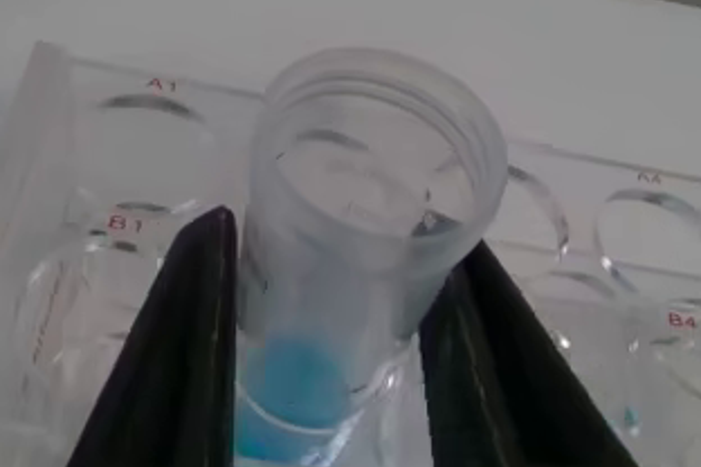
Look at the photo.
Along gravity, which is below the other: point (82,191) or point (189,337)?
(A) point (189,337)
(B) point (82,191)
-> (B)
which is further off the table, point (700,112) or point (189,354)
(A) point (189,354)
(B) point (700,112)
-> (A)
